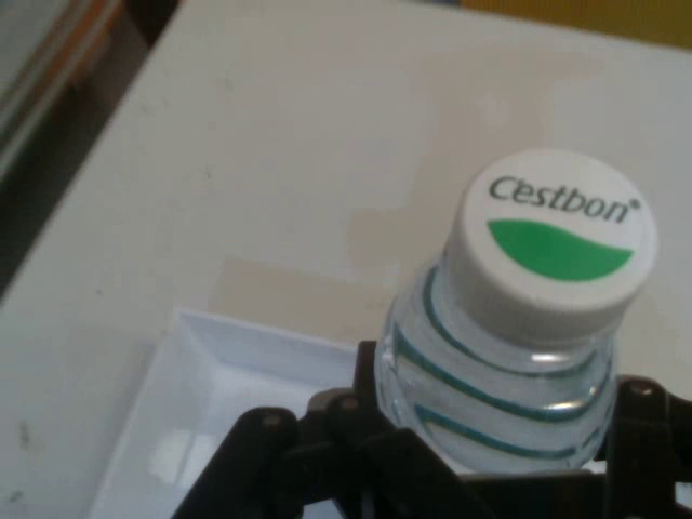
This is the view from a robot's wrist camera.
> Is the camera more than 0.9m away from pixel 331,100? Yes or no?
No.
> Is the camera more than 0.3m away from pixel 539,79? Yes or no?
Yes.
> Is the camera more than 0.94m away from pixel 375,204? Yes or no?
No.
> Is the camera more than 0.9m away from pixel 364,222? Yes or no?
No.
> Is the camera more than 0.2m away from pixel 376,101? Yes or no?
Yes.
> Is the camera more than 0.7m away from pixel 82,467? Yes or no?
No.
